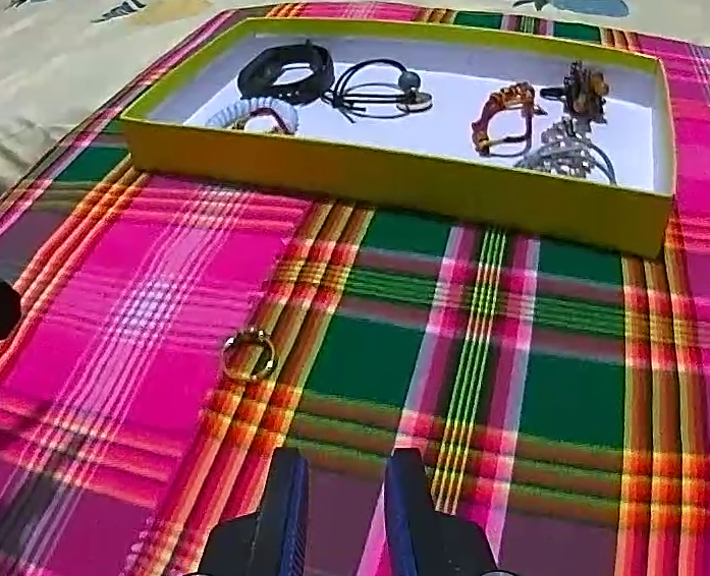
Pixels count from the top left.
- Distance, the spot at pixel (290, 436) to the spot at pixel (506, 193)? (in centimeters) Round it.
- Roughly 14 centimeters.
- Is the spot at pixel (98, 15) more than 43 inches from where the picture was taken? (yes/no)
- No.
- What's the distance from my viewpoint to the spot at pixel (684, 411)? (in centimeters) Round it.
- Roughly 20 centimeters.
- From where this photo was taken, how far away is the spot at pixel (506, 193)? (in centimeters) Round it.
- Roughly 26 centimeters.
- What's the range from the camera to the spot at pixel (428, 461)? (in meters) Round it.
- Roughly 0.20 meters.
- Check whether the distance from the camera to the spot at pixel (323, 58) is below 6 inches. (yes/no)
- No.
